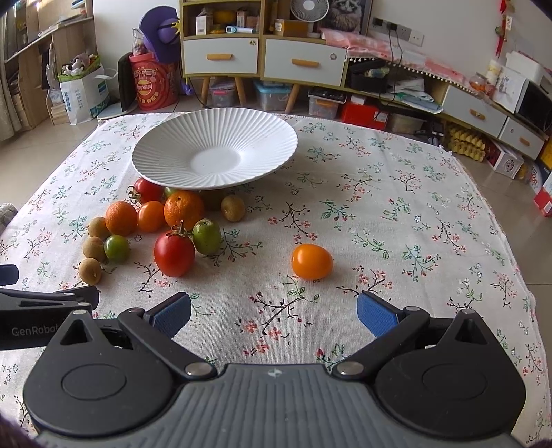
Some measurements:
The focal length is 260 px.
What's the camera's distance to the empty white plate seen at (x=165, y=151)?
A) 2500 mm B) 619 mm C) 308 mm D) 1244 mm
C

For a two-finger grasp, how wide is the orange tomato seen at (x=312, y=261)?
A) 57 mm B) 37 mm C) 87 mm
B

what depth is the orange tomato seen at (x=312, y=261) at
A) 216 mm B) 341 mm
A

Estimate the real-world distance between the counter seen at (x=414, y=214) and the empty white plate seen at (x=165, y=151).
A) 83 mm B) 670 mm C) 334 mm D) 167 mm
C

